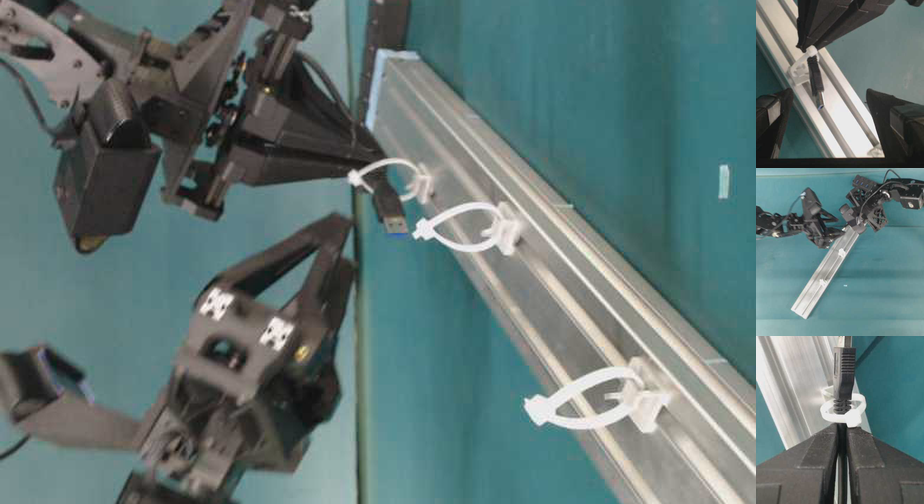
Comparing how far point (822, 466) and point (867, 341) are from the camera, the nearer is point (822, 466).
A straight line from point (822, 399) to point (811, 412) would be 1.1 centimeters long.
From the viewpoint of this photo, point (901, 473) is 8.7 centimeters away.
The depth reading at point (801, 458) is 10.2 centimeters.
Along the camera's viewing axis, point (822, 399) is 18.9 centimeters out.
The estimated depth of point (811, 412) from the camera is 18.9 centimeters.
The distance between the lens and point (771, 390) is 18.0 centimeters.
